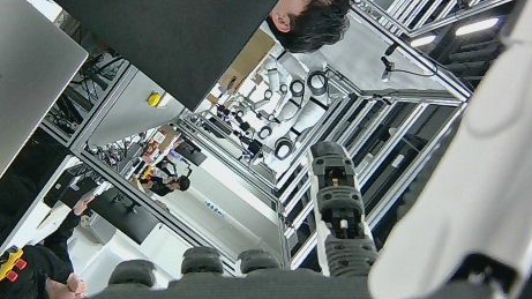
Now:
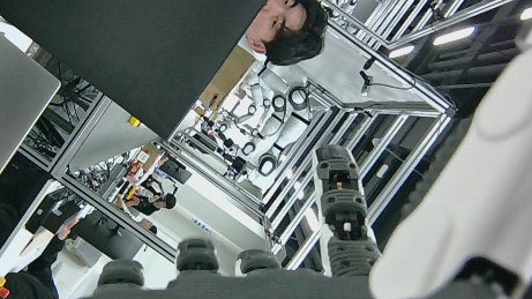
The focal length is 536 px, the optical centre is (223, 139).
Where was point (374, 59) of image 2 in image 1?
[396, 45]
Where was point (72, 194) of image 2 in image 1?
[90, 170]
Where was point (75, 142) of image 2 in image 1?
[94, 119]
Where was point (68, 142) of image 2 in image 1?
[87, 119]
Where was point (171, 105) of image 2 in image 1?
[198, 77]
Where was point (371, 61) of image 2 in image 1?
[392, 47]
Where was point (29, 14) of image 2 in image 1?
out of view
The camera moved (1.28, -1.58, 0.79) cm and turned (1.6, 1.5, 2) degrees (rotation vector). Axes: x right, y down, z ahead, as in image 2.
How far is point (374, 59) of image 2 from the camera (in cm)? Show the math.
Match in image 1: (396, 45)
Lens distortion: small
With the camera's turn undone = (396, 45) rotated by (-1.6, -1.5, -2) degrees = (377, 55)
Parallax in y = 55 - 59 = -4 px, too small to triangulate
Estimated depth ≈ 210.3 cm
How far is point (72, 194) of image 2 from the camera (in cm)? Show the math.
Match in image 1: (90, 170)
Lens distortion: small
With the camera's turn undone = (90, 170) rotated by (-1.6, -1.5, -2) degrees = (76, 190)
Parallax in x = 76 - 72 = 4 px, too small to triangulate
Estimated depth ≈ 236.8 cm
